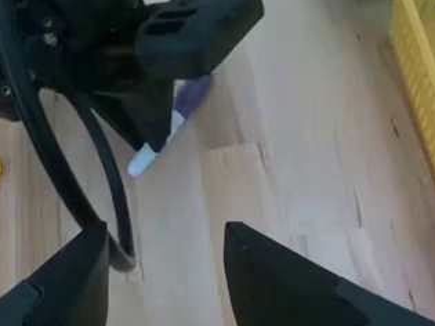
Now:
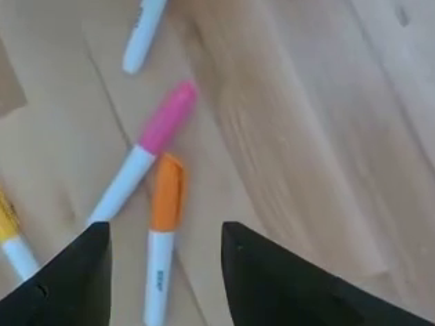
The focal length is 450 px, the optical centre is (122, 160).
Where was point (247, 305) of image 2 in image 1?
on the gripper
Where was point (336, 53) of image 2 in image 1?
hidden
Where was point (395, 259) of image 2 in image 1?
out of view
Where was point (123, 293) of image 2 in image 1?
out of view
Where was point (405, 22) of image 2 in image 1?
hidden
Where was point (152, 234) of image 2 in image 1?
out of view
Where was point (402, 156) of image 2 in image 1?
out of view
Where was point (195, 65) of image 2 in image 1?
out of view
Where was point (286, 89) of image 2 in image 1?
hidden
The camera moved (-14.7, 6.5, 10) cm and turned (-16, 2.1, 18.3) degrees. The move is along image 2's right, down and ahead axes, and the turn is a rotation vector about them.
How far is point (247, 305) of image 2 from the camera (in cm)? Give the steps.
In image 1: it moves with the camera, so can't triangulate
Depth by eye ≈ 8.7 cm
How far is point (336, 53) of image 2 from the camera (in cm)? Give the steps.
In image 1: hidden, so can't triangulate
Depth by eye ≈ 20.6 cm
